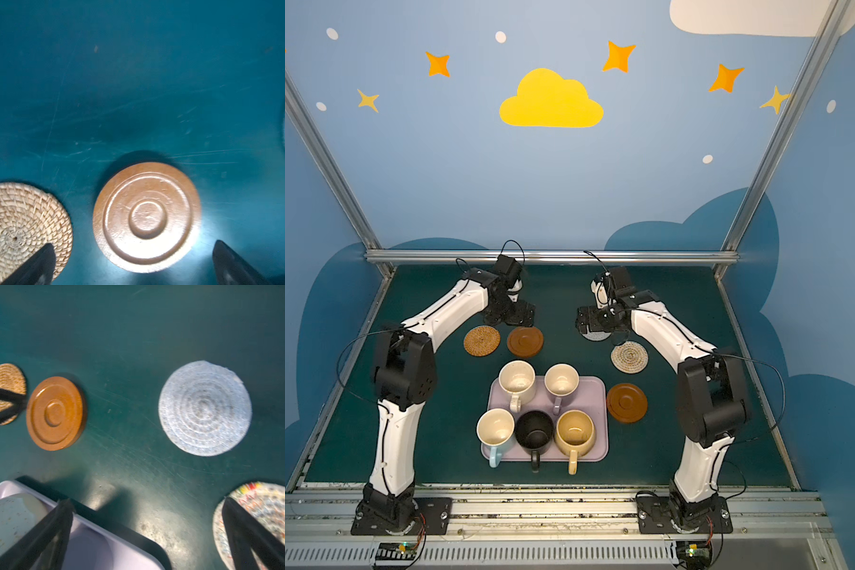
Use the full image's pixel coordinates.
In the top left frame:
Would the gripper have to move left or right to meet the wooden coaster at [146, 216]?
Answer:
For the wooden coaster at [146, 216], it's right.
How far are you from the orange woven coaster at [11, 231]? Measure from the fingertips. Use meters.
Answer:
About 0.127m.
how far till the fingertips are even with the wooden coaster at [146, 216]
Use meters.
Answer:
Close to 0.057m.
